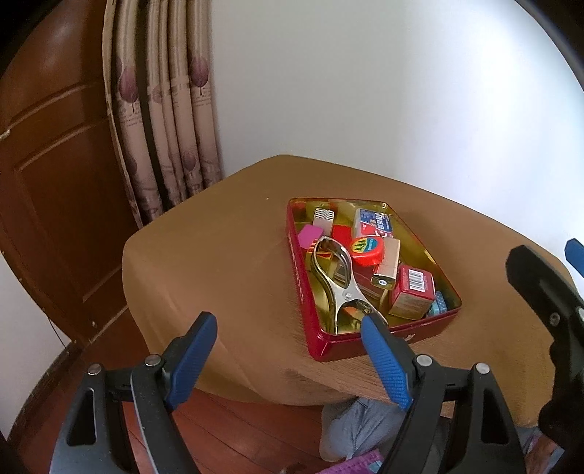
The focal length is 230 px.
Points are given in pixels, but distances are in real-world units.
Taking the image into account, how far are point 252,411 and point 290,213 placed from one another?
2.261 ft

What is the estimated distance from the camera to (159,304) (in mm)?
307

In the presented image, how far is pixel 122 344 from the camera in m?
0.741

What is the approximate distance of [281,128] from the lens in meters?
0.681

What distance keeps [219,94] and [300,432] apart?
1.257 meters

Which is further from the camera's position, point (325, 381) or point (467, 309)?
point (467, 309)

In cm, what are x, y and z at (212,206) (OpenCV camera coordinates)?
(-15.4, -8.7, 43.5)

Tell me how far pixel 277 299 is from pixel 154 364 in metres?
0.204

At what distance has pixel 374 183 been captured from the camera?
22.08 inches

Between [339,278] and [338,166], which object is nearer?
[339,278]

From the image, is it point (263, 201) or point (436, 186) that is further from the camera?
point (436, 186)

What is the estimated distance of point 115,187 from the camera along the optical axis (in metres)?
0.587

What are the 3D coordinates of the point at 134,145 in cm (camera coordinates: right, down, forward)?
(-49.8, -33.8, 54.3)

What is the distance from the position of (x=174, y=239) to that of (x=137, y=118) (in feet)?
1.685

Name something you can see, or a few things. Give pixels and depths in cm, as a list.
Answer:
- red carton [412, 292]: 20.3 cm
- brown-covered table [219, 255]: 32.3 cm
- gold lighter [387, 268]: 23.1 cm
- toothpaste box [372, 221]: 32.6 cm
- curtain [164, 109]: 58.0 cm
- round red case [367, 250]: 24.3 cm

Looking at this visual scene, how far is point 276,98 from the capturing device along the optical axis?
618 mm

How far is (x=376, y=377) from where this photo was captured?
0.186m

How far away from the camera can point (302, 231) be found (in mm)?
327
